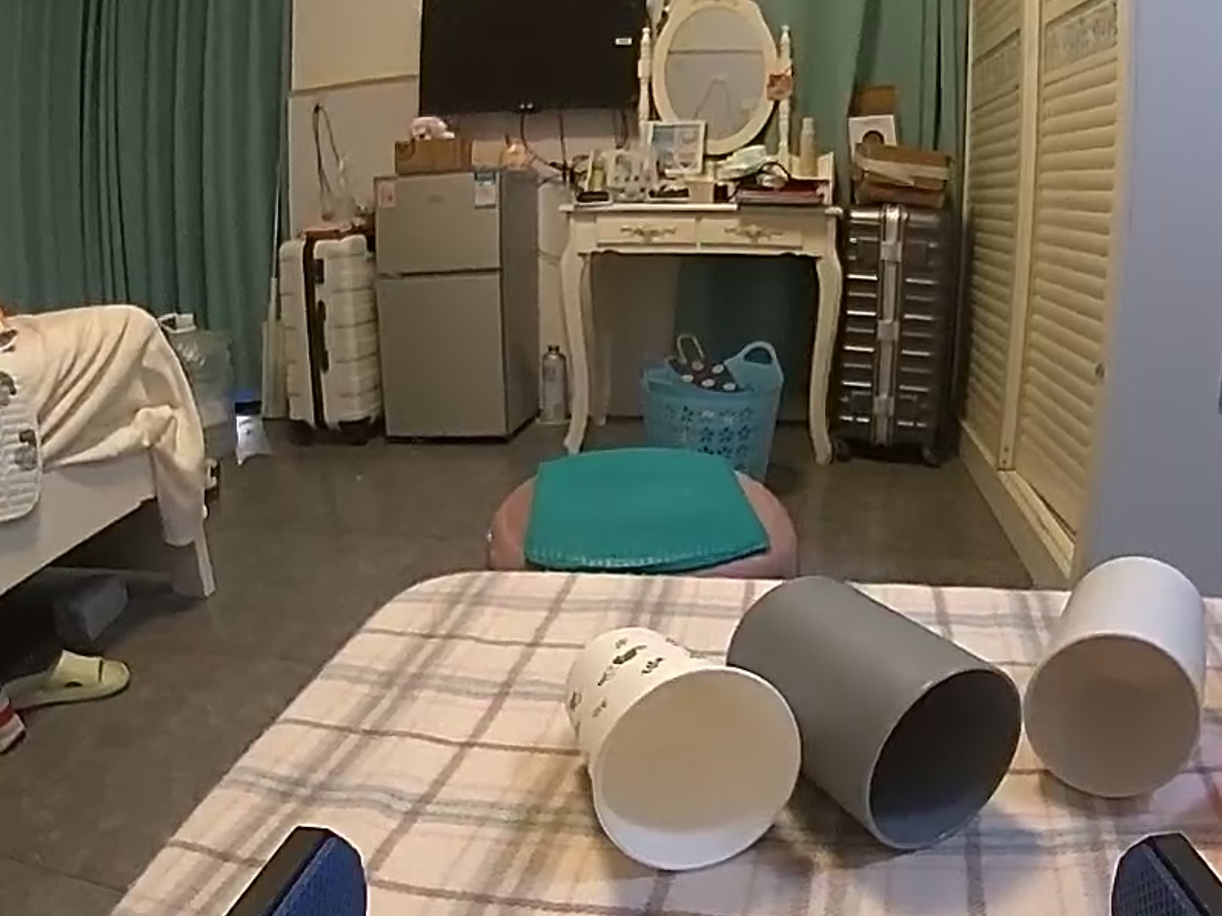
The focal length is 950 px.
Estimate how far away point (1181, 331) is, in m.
1.323
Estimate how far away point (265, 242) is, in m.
2.964
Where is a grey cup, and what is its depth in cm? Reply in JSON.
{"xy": [879, 727], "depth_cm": 29.3}
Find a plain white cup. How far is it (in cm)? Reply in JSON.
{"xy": [1121, 669], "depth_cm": 32.5}
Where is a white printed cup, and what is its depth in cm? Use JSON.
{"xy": [683, 744], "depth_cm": 29.6}
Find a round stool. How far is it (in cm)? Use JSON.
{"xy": [649, 520], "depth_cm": 75.5}
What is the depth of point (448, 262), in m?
2.544
